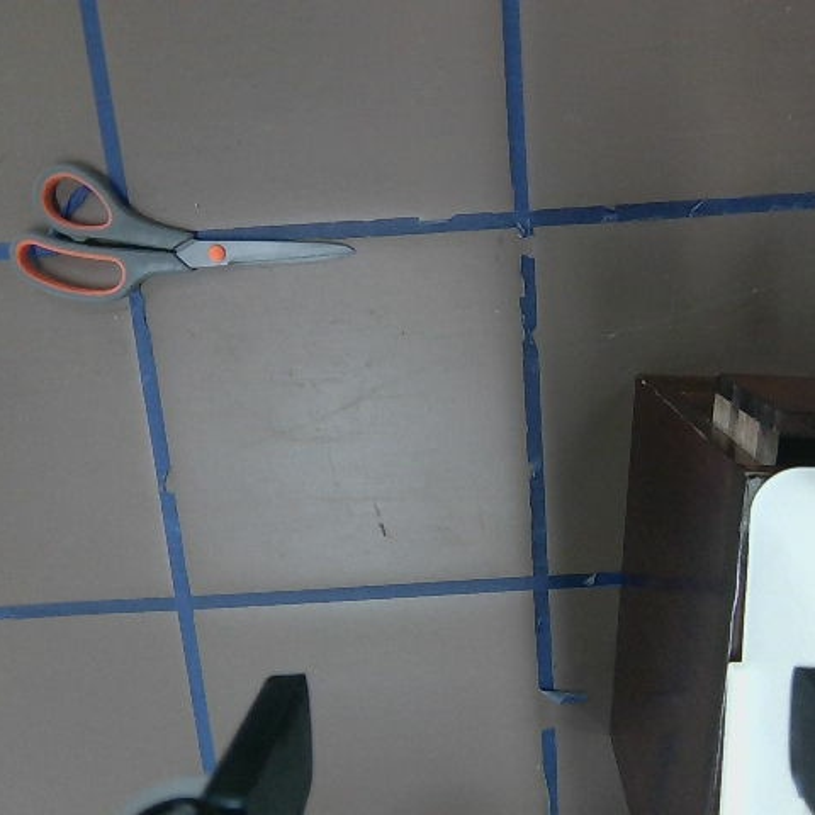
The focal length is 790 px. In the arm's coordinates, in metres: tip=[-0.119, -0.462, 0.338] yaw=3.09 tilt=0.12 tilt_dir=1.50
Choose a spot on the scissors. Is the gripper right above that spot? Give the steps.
Scissors: pixel (126, 247)
Spot straight below the gripper: (504, 380)
Gap right in the picture ≈ -0.228 m
Gap up in the picture ≈ 0.083 m
Picture right, in the arm's axes = (cos(yaw), sin(yaw)) = (cos(3.09), sin(3.09)) = (-0.999, 0.052)
Picture up, in the arm's axes = (-sin(yaw), cos(yaw)) = (-0.052, -0.999)
Move = gap right × picture right + gap up × picture up = -0.228 × (-0.999, 0.052) + 0.083 × (-0.052, -0.999) = (0.223, -0.095) m
New position = tip + move = (-0.119, -0.462) + (0.223, -0.095) = (0.104, -0.557) m
Length of the move = √(0.223² + (-0.095)²) = 0.242 m
Lined up (within 0.02 m)? 0.242 ≥ 0.02, so no
